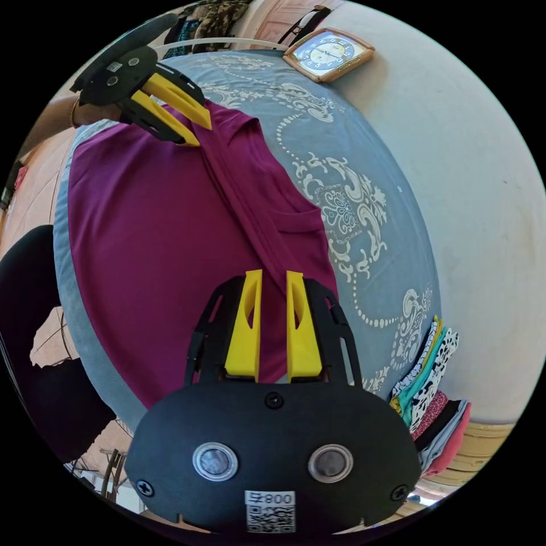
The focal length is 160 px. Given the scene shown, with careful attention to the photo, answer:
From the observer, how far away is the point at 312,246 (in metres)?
0.245

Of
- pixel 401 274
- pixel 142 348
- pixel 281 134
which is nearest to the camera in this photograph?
pixel 142 348

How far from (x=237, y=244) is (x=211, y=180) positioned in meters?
0.115

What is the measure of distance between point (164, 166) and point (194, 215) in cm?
11.5

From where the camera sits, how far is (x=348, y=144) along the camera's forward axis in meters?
0.346

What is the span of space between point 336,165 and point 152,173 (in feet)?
1.278

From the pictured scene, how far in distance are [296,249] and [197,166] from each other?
214mm

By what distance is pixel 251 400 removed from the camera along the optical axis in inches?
1.74

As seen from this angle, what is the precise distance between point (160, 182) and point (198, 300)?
0.193m

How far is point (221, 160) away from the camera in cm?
21.4

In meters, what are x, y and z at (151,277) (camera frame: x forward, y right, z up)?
(0.174, -0.163, 0.000)

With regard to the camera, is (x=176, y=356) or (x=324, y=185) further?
(x=324, y=185)

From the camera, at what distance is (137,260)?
16.9 centimetres

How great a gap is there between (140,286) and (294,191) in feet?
0.925

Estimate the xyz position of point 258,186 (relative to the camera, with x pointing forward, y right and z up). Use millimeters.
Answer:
(237, -26, 149)

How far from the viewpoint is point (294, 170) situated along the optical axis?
272mm

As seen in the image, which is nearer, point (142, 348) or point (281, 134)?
point (142, 348)

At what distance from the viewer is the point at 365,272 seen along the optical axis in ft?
1.019

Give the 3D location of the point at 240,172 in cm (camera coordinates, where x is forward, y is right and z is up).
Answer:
(22.7, -5.5, 17.4)

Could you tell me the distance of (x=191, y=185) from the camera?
0.200 m

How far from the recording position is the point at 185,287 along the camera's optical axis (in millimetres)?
188

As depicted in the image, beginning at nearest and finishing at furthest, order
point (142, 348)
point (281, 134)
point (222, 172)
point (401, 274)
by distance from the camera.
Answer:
point (142, 348), point (222, 172), point (281, 134), point (401, 274)

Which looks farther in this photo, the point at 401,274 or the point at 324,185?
the point at 401,274
